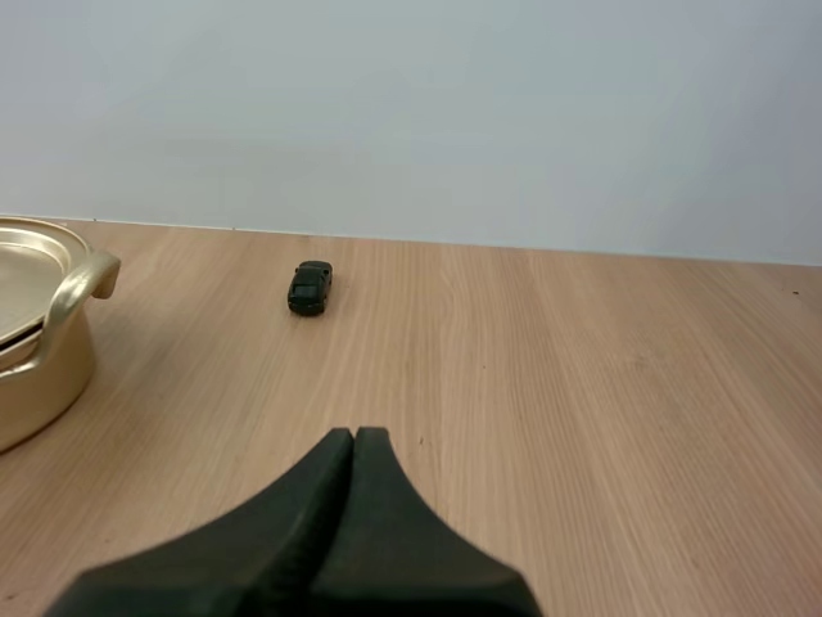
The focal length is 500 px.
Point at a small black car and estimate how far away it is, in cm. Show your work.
Pixel: (310, 287)
Edge pixels: (290, 283), (328, 292)
Size in pixels = √((328 - 290)² + (292 - 283)²) = 39 px
True size ≈ 3.0 cm
Depth = focal length × true size / size in pixels = 500 × 3.0 / 39 = 38.5 cm
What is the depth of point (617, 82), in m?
0.402
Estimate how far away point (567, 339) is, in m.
0.370
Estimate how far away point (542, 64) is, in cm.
39.6
